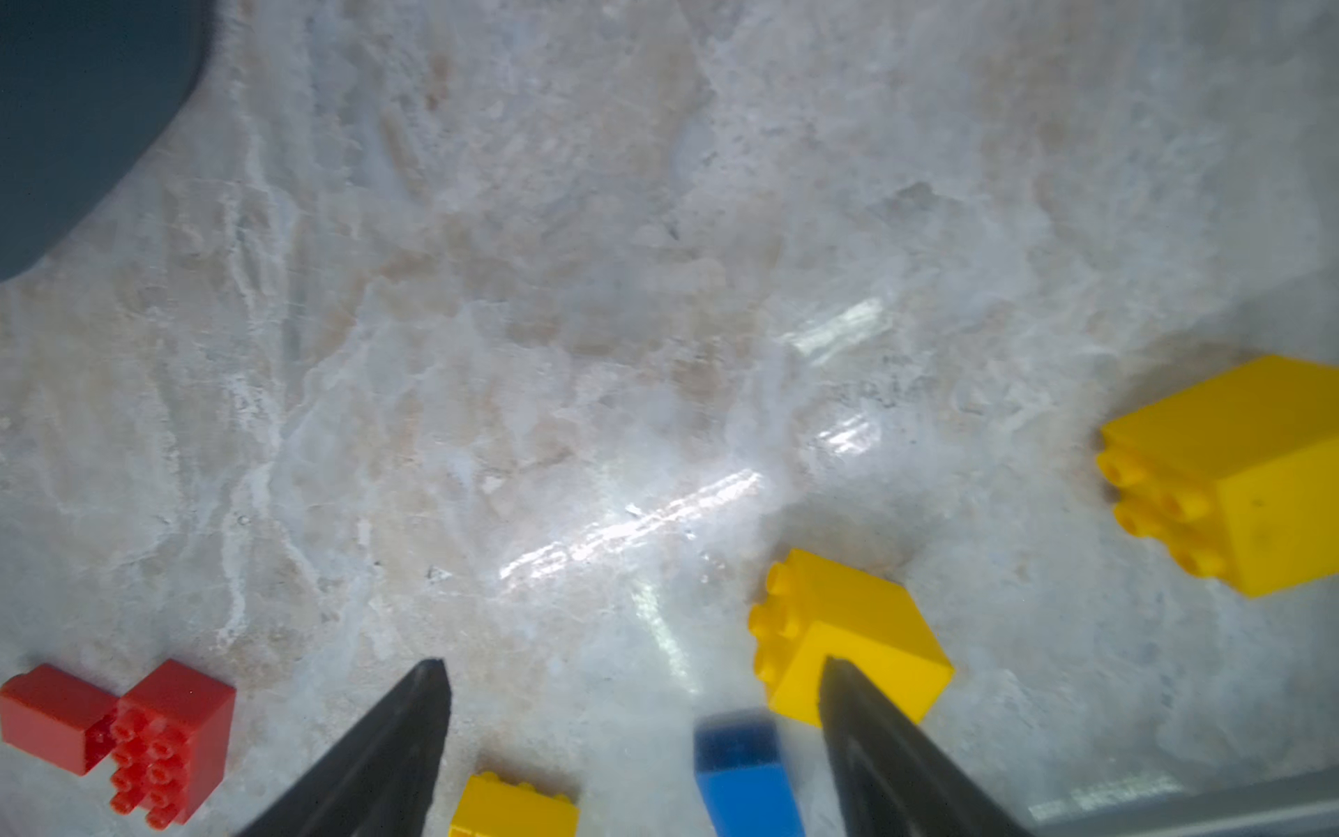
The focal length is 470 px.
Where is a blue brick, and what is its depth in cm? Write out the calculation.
Pixel: (736, 754)
Endpoints: (702, 794), (785, 772)
Size in pixels = sqrt((785 - 702)^2 + (794 - 772)^2) = 86 px
Actual size: about 3.1 cm
Distance from the camera = focal length * actual size / size in pixels = 470 * 3.1 / 86 = 16.9 cm
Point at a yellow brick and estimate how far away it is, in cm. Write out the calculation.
Pixel: (499, 809)
Endpoints: (458, 804), (574, 804)
Size in pixels = 574 - 458 = 116 px
Actual size: about 4.6 cm
Distance from the camera = focal length * actual size / size in pixels = 470 * 4.6 / 116 = 18.6 cm
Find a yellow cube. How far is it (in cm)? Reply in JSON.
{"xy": [834, 612], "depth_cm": 12.6}
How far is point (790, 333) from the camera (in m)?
0.128
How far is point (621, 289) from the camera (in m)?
0.130
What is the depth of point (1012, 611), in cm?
14.8
